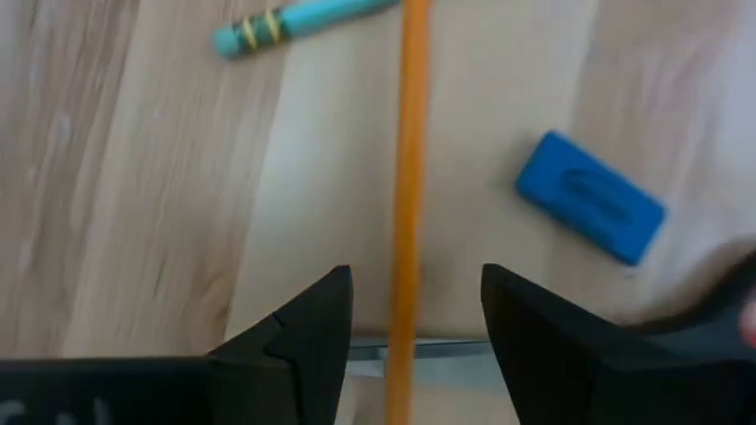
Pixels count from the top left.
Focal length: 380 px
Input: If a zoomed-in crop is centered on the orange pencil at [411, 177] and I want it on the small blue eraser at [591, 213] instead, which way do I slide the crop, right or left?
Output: right
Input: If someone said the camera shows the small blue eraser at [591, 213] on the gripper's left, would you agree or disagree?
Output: disagree
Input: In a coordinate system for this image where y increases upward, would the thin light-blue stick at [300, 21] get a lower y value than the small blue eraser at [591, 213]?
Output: no
